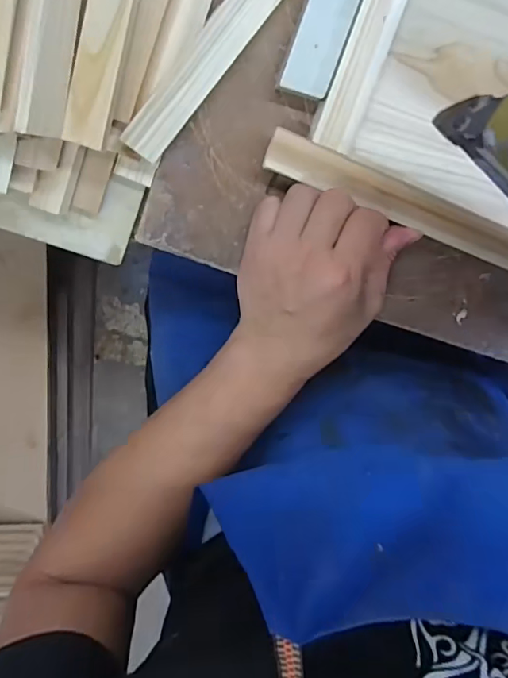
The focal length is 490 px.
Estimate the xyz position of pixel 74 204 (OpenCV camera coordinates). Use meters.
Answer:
(-0.125, -0.093, 0.321)

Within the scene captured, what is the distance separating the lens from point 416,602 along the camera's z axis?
231 mm

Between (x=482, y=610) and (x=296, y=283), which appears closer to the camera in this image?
(x=482, y=610)

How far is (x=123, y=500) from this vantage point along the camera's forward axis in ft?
1.134

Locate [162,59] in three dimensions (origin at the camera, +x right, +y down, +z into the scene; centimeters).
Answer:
(-5.8, -17.8, 28.6)

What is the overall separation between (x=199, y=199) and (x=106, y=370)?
880 millimetres

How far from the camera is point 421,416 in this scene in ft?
1.227

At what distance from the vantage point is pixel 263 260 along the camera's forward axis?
31.7cm

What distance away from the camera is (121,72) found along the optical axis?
27.1 centimetres

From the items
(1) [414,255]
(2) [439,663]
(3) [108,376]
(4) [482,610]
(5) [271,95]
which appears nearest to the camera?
(4) [482,610]

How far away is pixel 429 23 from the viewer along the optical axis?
0.994ft

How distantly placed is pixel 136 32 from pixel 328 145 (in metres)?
0.141

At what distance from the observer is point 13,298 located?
65.5cm

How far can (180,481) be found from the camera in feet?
1.147

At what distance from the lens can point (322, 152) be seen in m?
0.316

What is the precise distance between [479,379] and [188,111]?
1.168 feet

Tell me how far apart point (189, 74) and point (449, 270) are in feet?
0.783

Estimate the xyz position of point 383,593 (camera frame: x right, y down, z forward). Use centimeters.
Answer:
(5.3, 10.4, 23.7)

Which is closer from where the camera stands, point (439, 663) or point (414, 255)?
point (439, 663)

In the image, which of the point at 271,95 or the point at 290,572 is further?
the point at 271,95

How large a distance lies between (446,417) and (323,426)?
0.275 feet

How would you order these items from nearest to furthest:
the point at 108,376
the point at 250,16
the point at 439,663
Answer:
the point at 439,663 → the point at 250,16 → the point at 108,376

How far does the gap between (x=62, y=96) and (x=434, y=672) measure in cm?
33.4
